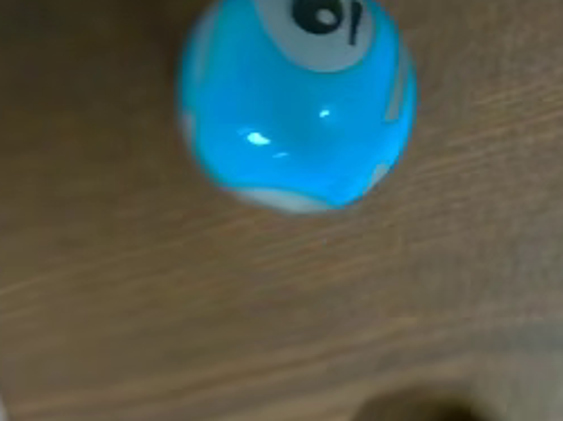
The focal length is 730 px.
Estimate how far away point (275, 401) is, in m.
0.234
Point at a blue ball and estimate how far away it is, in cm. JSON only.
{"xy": [298, 79], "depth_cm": 16.0}
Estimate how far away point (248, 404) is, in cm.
23.6
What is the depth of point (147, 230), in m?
0.232
